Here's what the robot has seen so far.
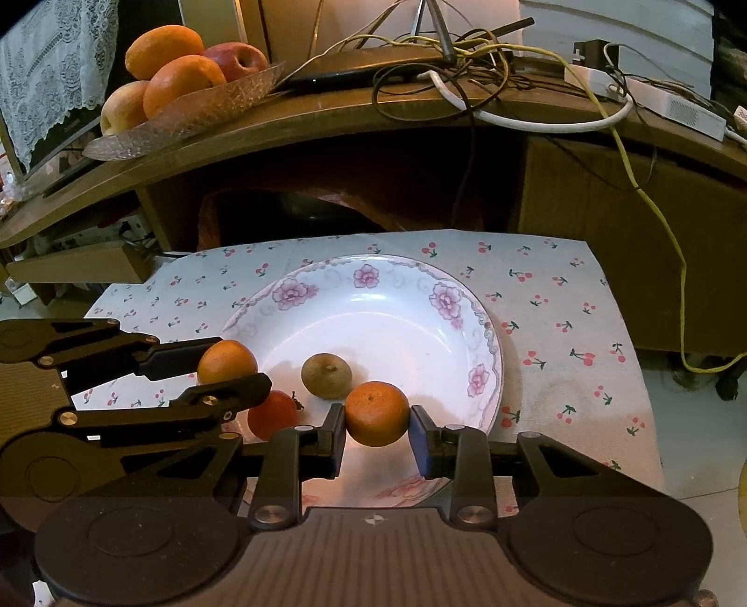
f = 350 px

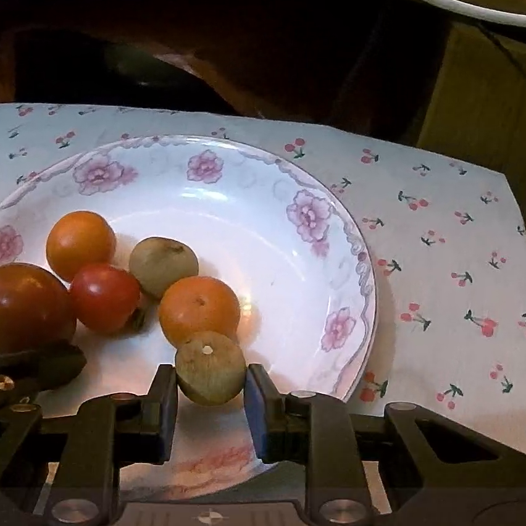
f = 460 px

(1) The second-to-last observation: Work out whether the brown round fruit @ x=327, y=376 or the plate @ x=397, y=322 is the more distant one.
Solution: Comparing the plate @ x=397, y=322 and the brown round fruit @ x=327, y=376, the more distant object is the plate.
